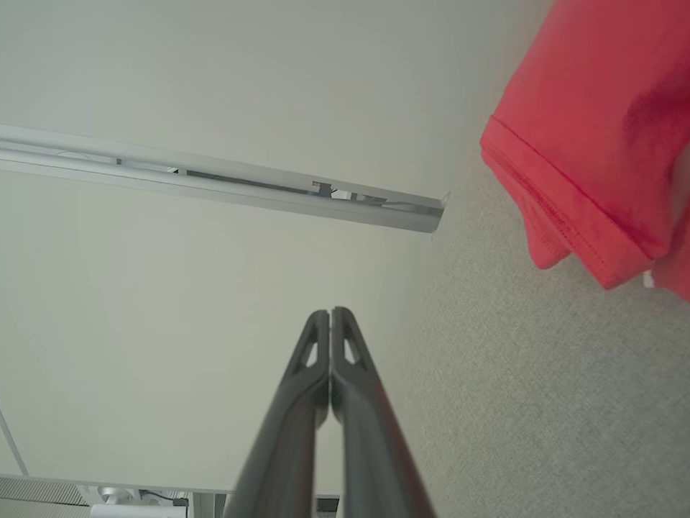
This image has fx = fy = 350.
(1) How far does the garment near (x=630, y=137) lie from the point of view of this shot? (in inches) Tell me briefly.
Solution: Depth: 4.7 inches.
